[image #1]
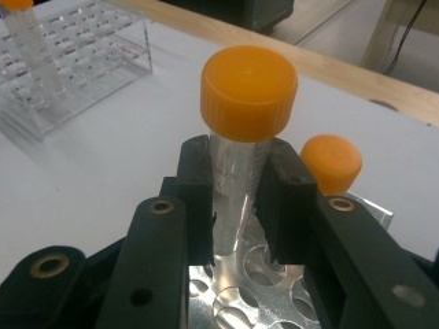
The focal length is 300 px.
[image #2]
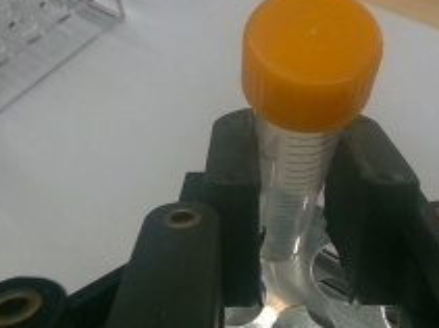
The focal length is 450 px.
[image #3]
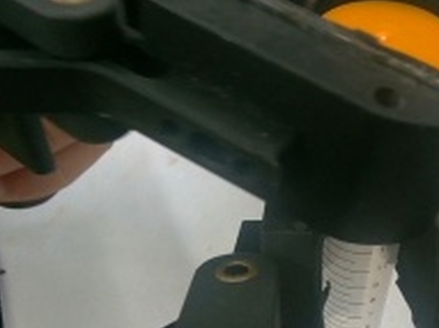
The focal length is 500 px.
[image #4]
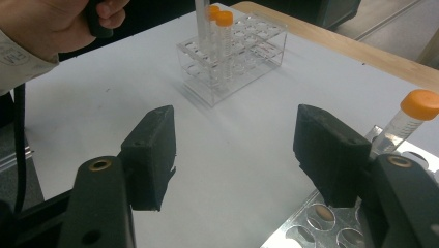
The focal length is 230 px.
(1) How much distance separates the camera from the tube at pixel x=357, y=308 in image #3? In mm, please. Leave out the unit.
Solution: 98
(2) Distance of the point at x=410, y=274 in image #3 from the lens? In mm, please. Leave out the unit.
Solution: 84
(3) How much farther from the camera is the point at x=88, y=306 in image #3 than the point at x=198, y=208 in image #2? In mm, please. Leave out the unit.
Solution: 174
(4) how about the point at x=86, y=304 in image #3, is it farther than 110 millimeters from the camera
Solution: Yep
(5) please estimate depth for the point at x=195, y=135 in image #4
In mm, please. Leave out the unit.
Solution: 307
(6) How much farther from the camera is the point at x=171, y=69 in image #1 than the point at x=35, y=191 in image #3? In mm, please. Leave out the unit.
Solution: 224
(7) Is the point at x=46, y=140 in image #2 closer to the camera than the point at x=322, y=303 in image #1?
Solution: Nope
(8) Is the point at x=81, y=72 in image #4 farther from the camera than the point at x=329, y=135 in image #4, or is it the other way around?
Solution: point at x=81, y=72 in image #4
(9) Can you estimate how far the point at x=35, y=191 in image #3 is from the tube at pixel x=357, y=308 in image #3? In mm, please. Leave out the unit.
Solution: 96
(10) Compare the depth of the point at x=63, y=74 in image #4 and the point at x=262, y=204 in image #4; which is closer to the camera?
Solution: point at x=262, y=204 in image #4
